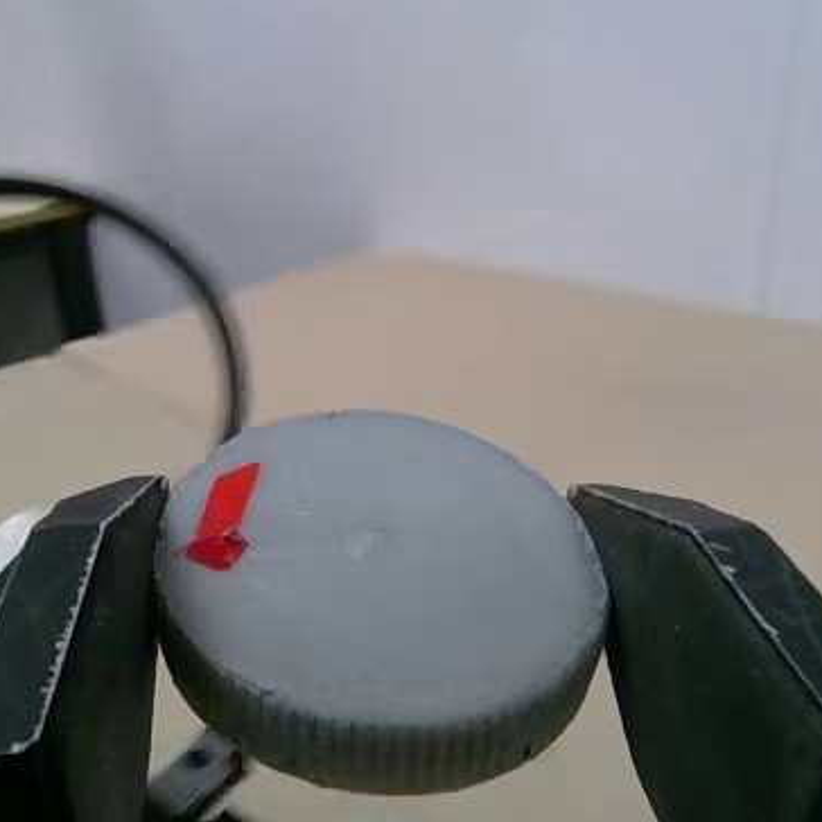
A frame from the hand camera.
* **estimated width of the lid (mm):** 45
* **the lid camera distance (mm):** 88
